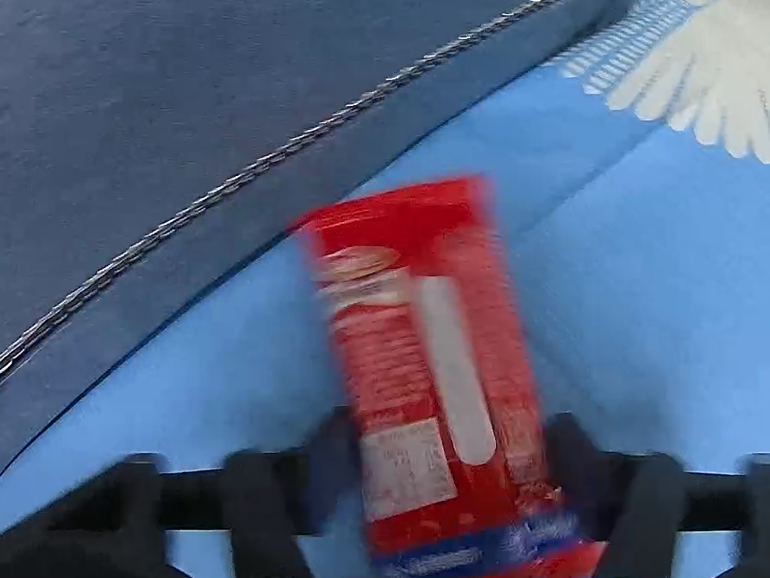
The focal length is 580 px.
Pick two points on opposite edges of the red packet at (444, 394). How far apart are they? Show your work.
Physical size ≈ 4.3 cm
Edge pixels: (355, 416), (530, 373)
Size in pixels = sqrt((530 - 355)^2 + (416 - 373)^2) = 180 px
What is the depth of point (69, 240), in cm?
13.1
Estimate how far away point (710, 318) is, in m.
0.19
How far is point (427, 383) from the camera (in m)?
0.14
